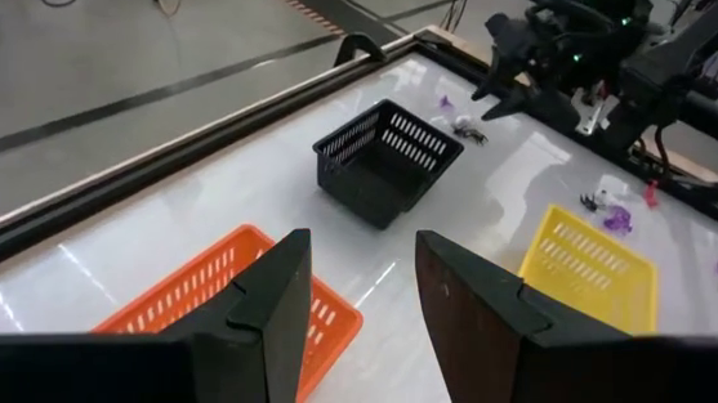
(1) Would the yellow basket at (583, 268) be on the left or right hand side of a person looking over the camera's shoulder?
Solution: right
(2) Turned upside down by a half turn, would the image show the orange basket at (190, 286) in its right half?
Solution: yes
